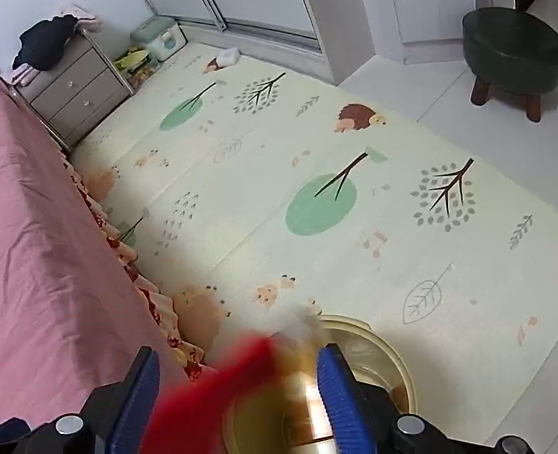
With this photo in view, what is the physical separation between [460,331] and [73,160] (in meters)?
1.623

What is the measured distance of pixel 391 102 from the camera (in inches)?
43.29

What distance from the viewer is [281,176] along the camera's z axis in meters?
1.060

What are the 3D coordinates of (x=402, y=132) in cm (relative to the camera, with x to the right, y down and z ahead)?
(36.0, -27.3, 101.5)

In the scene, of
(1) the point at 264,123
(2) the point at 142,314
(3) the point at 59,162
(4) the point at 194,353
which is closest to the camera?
(2) the point at 142,314

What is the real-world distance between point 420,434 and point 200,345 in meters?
0.847

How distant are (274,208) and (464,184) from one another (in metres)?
0.512

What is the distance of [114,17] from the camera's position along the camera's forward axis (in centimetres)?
163.5

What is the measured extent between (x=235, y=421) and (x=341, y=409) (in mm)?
482

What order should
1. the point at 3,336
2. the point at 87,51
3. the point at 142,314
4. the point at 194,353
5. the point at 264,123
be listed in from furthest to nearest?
1. the point at 87,51
2. the point at 264,123
3. the point at 194,353
4. the point at 142,314
5. the point at 3,336

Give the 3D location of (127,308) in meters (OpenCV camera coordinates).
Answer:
(-0.244, 0.131, 0.560)

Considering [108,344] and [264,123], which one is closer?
[108,344]

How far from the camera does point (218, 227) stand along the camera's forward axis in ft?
3.380

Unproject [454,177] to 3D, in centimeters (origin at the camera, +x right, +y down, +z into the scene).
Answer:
(46.0, -13.5, 89.2)

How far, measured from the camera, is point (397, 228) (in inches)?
34.17

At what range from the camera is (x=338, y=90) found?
1.188 metres

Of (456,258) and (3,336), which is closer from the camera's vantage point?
(3,336)

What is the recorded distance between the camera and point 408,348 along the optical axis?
2.359ft

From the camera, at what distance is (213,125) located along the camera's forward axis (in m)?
1.284

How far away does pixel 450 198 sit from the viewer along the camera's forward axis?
86.6 centimetres

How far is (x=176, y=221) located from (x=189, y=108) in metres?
0.548

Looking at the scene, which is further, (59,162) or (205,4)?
(205,4)

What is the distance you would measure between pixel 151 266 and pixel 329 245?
20.06 inches
